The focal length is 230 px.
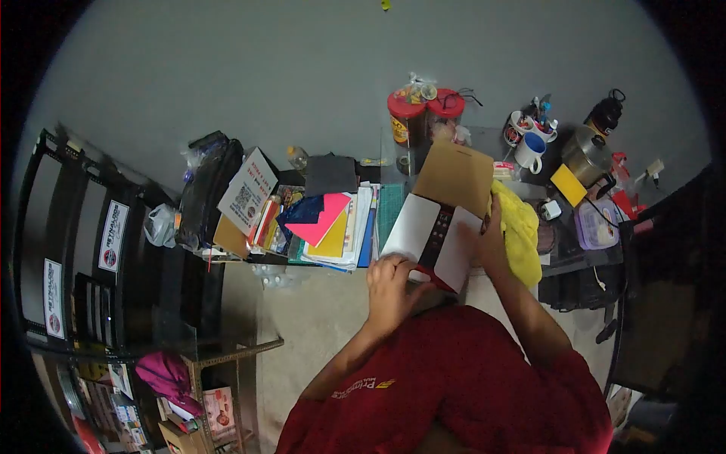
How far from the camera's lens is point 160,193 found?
4.492 ft

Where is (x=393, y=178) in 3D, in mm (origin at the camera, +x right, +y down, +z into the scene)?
(103, -212, 893)

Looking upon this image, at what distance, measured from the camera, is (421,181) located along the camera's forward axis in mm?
456

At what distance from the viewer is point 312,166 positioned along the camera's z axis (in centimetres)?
92.6

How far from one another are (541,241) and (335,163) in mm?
874

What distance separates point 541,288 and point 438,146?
135.1 centimetres

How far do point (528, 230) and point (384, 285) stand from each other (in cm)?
41.5

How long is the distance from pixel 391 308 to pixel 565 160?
2.379 feet

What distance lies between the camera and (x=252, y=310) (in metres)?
1.58

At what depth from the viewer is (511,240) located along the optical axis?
0.53 meters

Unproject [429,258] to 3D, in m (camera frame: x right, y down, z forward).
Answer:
(0.117, 0.048, 0.419)

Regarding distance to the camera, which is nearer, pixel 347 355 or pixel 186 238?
pixel 347 355

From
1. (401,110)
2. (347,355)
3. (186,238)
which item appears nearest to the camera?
(347,355)

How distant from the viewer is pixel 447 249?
39.8 centimetres

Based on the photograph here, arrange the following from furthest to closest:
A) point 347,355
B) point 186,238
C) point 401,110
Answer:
point 186,238 → point 401,110 → point 347,355

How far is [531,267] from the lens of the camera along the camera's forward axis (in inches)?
20.57

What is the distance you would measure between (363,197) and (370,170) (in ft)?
0.55

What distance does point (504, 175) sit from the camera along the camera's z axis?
23.51 inches

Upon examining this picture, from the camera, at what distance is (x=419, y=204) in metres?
0.45

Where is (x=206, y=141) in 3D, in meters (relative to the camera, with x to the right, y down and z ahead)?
(-0.651, -0.373, 0.730)

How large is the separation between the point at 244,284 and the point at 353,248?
51.40 inches

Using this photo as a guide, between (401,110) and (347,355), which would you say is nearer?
(347,355)
